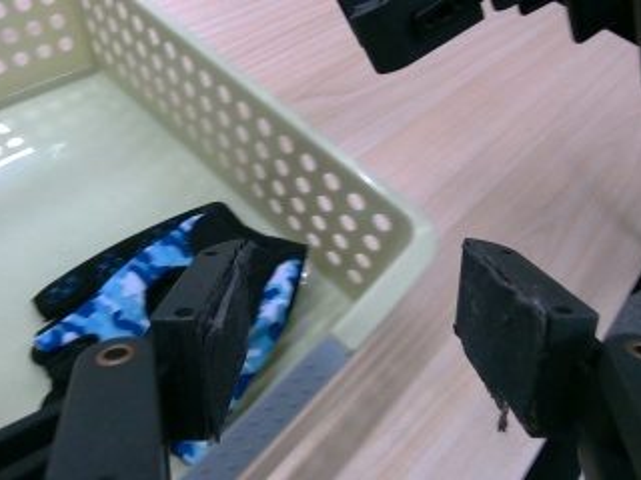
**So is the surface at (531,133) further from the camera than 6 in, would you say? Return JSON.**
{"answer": true}

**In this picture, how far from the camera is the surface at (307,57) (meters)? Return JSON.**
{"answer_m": 0.365}

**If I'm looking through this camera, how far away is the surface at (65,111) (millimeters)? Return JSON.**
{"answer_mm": 289}

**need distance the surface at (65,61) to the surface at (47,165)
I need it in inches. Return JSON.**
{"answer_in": 3.5}

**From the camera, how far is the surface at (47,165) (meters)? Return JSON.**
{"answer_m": 0.263}

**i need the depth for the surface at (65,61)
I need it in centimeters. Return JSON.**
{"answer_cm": 30.0}

